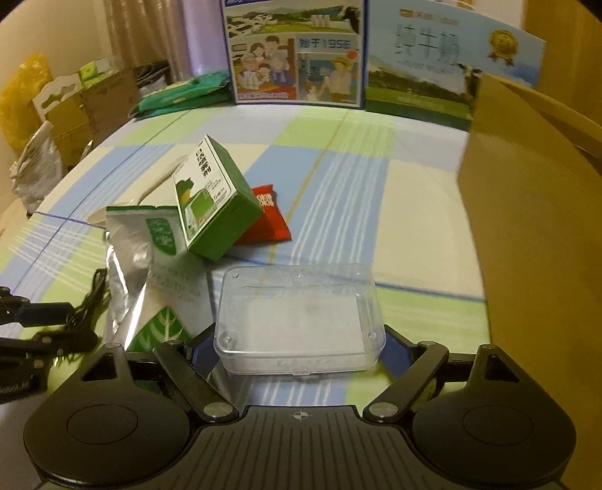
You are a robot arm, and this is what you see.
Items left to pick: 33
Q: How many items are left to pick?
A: 33 items
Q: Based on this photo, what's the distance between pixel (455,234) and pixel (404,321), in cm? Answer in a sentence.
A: As the crow flies, pixel (455,234) to pixel (404,321) is 10.3 centimeters.
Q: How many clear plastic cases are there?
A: There is one clear plastic case.
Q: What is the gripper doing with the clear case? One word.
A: Grasping
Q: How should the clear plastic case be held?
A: Gently, by its sides
